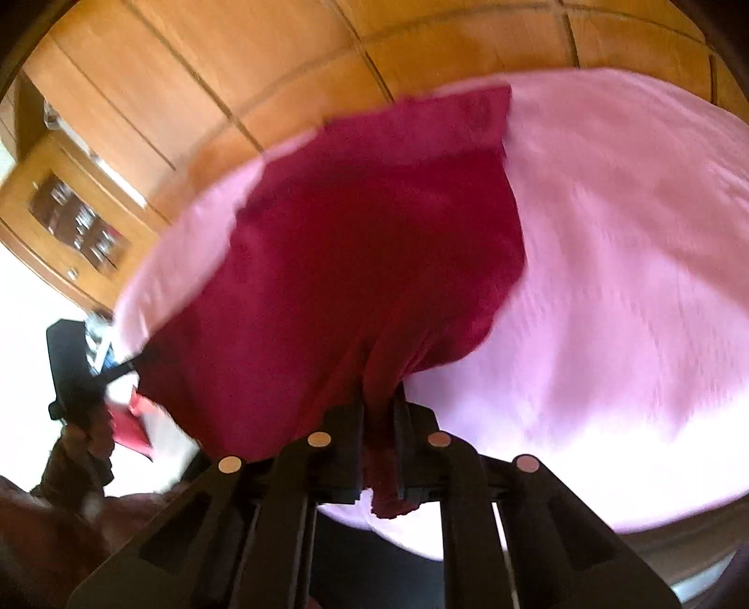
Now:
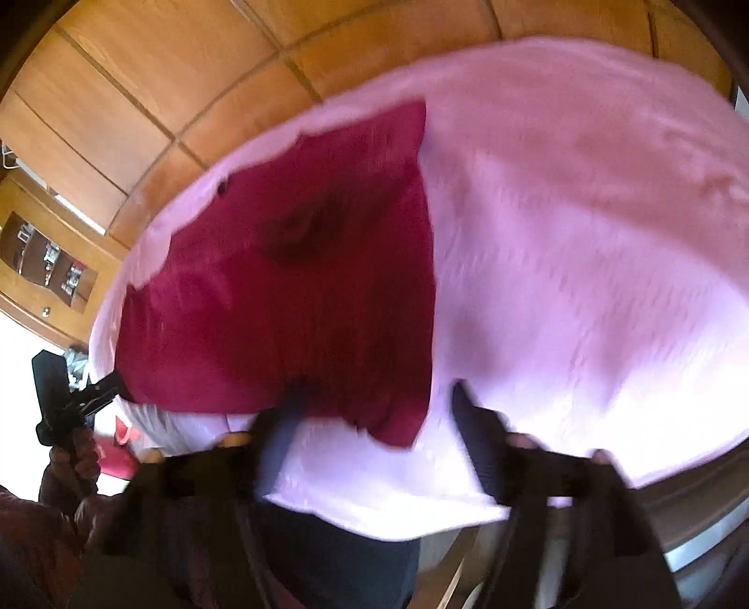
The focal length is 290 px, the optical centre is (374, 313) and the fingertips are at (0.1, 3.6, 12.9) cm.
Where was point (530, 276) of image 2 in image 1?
[624, 317]
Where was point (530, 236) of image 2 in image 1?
[625, 278]
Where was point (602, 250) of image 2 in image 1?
[682, 301]
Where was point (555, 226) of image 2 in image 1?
[647, 273]
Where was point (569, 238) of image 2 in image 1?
[658, 286]
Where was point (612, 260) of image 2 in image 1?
[689, 311]
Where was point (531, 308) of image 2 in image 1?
[624, 348]
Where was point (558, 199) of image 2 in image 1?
[648, 245]
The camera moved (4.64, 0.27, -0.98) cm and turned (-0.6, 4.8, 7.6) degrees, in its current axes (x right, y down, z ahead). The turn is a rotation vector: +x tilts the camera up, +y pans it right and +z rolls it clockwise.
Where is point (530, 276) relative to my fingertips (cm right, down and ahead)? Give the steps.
In image 1: (624, 317)
Lens distortion: too large to triangulate
Depth ≈ 13.8 cm
Right of the camera ≈ 8.3 cm
Down from the camera ≈ -2.0 cm
From the fingertips = (right, down, depth) - fingertips = (8.3, -2.0, 13.8) - (0.1, 3.6, 12.9) = (8.2, -5.6, 0.9) cm
Between the fingers? no
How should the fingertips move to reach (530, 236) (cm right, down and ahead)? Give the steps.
In image 1: (625, 278)
Lens distortion: too large to triangulate
Depth ≈ 14.6 cm
Right of the camera ≈ 9.0 cm
Down from the camera ≈ -4.4 cm
From the fingertips = (right, down, depth) - fingertips = (9.0, -4.4, 14.6) - (0.1, 3.6, 12.9) = (8.9, -8.0, 1.7) cm
Between the fingers? no
